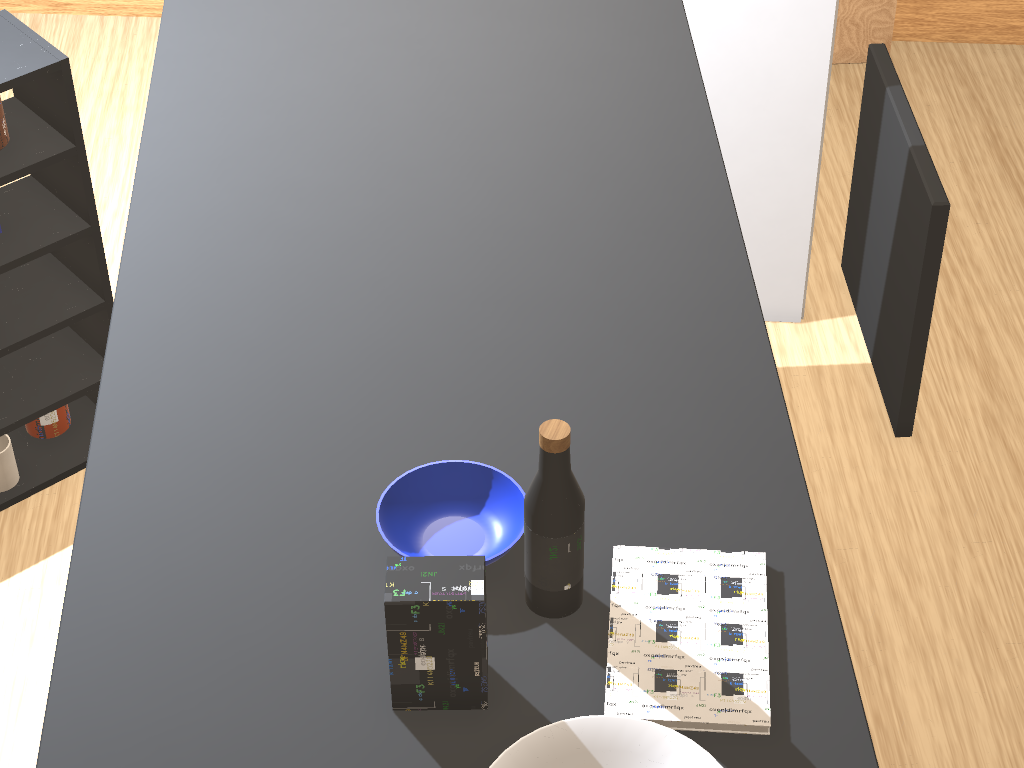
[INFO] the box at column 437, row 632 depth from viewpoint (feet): 5.8
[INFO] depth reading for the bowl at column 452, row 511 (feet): 6.7
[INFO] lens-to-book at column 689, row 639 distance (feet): 6.2
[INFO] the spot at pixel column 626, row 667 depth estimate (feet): 6.1
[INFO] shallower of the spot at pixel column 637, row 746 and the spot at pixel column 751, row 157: spot at pixel column 637, row 746
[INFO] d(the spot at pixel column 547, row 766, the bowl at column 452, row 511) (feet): 1.2
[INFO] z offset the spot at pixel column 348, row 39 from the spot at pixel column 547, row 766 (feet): 3.4
